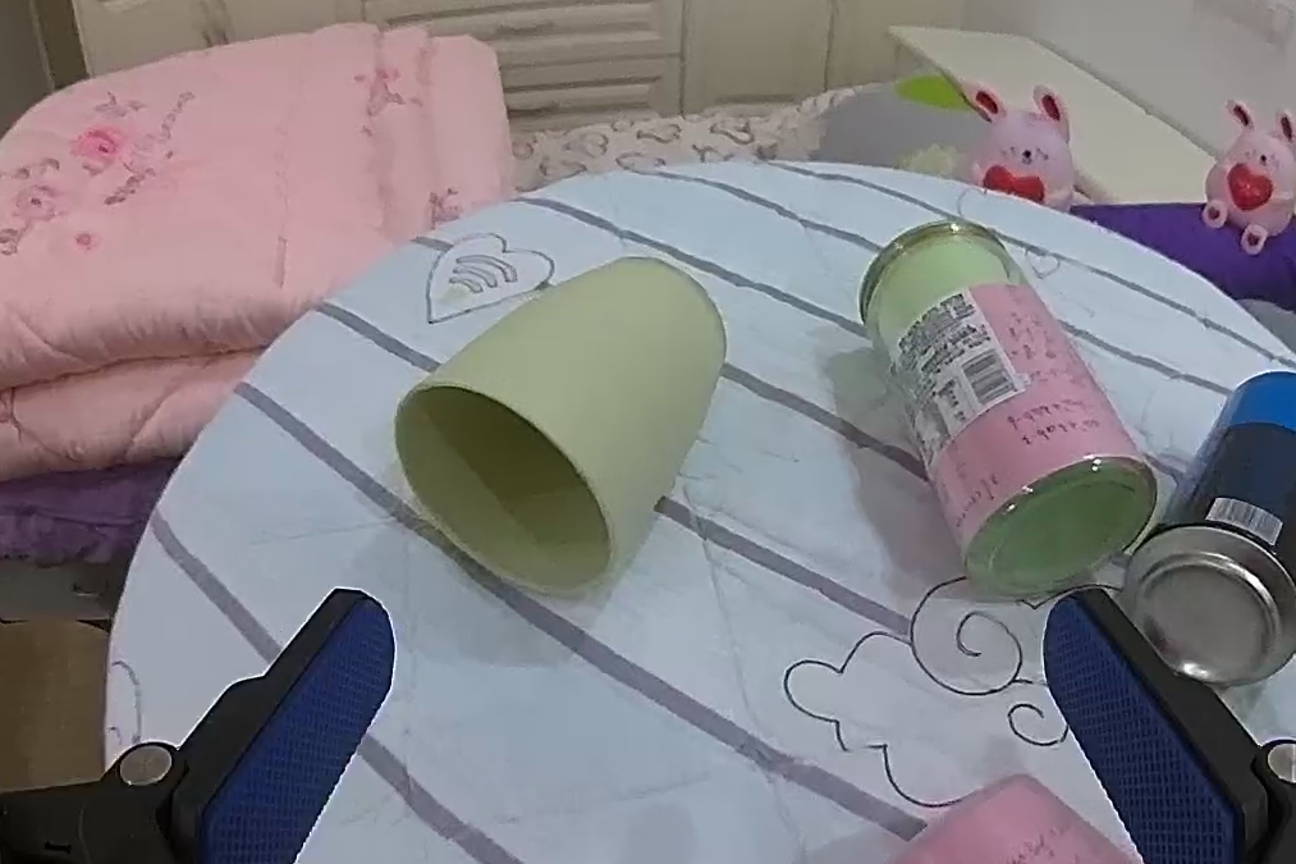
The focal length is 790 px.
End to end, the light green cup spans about 118 millimetres.
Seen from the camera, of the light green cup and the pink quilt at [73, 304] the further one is the pink quilt.
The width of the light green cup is 70 millimetres.
